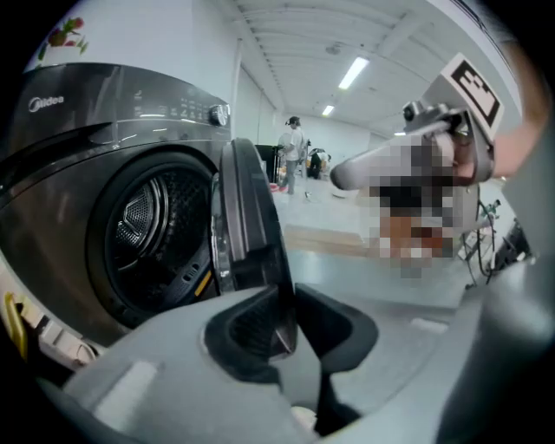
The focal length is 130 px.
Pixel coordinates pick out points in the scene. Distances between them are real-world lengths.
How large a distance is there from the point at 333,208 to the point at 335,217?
1.227 feet

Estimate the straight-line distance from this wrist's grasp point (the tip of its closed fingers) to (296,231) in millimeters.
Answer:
1413

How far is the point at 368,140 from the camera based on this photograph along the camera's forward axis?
14.378 ft

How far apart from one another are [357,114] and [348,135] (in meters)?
1.058

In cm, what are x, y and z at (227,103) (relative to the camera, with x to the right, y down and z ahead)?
(-18.7, -39.5, 33.3)

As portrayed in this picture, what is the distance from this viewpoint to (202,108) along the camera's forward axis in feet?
0.755

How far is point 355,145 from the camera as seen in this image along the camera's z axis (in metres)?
4.505

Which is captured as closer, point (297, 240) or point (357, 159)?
point (357, 159)

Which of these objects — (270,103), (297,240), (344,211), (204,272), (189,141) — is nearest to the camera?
(189,141)

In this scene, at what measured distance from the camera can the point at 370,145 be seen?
444.8 cm

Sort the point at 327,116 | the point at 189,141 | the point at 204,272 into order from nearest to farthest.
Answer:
the point at 189,141 < the point at 204,272 < the point at 327,116

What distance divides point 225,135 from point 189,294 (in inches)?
20.59

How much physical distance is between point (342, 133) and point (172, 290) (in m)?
6.100

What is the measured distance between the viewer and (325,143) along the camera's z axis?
15.062 feet

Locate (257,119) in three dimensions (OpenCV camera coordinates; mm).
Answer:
(-606, -2449, 2660)

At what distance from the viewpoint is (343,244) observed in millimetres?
1376

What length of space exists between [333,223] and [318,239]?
0.614 meters

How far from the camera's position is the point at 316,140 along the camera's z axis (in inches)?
179.80

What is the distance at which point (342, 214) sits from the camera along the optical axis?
2.220 metres

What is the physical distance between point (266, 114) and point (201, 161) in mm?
4035

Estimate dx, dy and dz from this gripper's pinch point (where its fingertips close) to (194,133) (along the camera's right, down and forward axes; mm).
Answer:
(-213, -257, 125)

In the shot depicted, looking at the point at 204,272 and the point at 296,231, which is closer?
the point at 204,272

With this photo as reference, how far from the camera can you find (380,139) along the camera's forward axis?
4313mm

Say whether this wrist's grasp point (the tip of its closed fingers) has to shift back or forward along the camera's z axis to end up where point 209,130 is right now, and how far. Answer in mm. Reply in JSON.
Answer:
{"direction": "forward", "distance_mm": 173}

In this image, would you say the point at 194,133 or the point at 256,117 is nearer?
the point at 194,133

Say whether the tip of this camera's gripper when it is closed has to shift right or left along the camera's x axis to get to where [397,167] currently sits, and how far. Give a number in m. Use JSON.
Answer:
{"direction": "right", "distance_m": 0.080}

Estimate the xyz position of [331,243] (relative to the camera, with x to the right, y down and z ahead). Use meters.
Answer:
(0.540, 0.254, 1.390)
